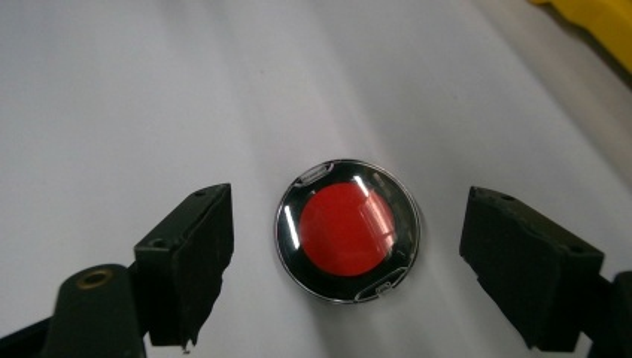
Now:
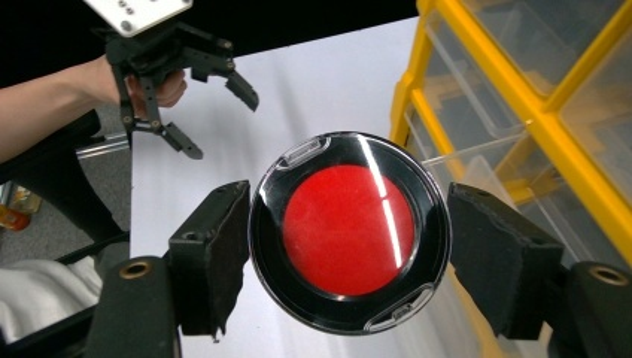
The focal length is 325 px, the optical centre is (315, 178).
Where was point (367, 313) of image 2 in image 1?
on the gripper
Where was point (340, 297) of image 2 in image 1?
moved
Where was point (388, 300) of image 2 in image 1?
on the gripper
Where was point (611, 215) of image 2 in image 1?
out of view
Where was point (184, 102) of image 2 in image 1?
out of view
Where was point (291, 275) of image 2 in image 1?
moved
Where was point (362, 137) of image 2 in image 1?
moved
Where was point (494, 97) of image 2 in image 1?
out of view
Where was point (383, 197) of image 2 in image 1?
moved
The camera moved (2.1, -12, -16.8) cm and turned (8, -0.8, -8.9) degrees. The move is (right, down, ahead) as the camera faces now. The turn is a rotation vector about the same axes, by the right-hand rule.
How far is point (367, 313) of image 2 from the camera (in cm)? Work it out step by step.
Match in image 1: it moves with the camera, so can't triangulate
Depth ~ 8.3 cm
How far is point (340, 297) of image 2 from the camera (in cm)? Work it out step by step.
Match in image 1: it moved, so can't triangulate
Depth ~ 8.5 cm
